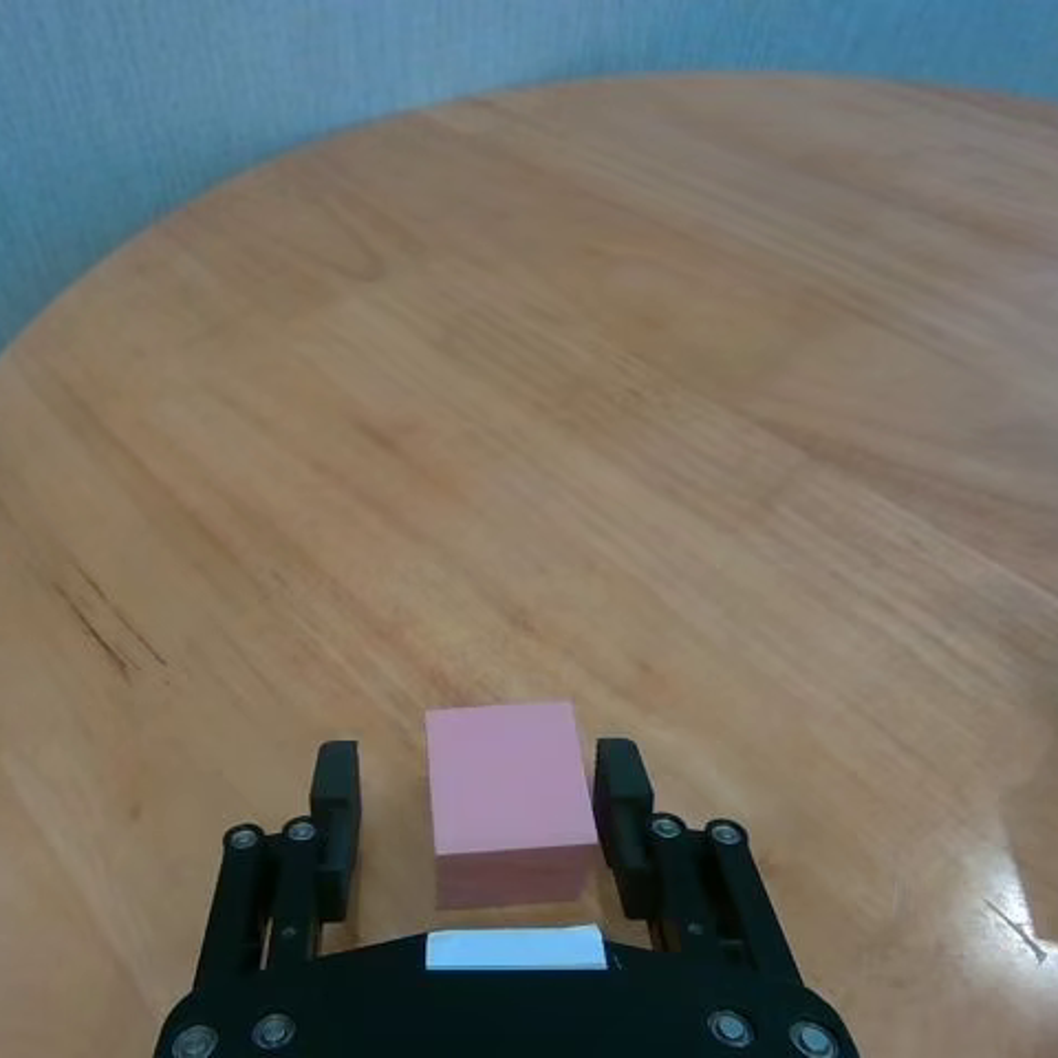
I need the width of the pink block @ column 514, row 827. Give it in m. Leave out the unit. 0.029
